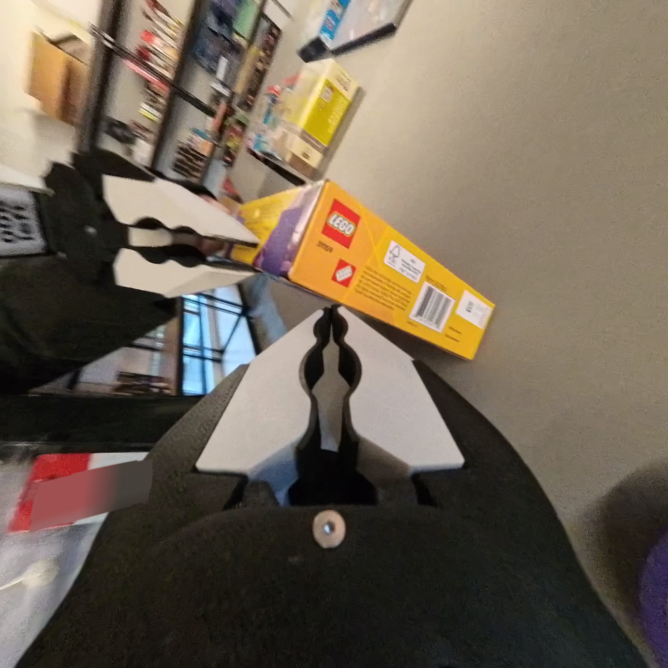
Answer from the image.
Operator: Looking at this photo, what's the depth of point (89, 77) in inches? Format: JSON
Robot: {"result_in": 104.9}
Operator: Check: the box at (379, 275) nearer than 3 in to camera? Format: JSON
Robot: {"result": false}
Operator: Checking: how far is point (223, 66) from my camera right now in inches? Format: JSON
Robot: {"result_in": 120.8}
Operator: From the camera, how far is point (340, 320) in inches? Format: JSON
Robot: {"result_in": 4.8}
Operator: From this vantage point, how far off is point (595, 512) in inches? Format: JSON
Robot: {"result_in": 5.3}
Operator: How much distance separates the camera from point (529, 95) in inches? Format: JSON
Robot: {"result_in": 8.4}
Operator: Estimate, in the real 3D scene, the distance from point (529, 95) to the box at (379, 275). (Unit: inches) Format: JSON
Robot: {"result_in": 8.4}
